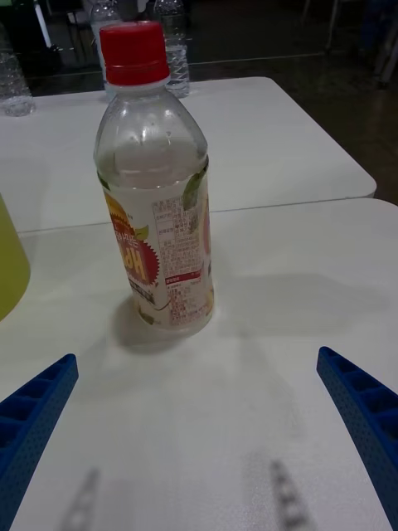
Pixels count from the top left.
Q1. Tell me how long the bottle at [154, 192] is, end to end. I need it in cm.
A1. around 19.6 cm

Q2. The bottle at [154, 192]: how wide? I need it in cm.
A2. 6.3 cm, roughly.

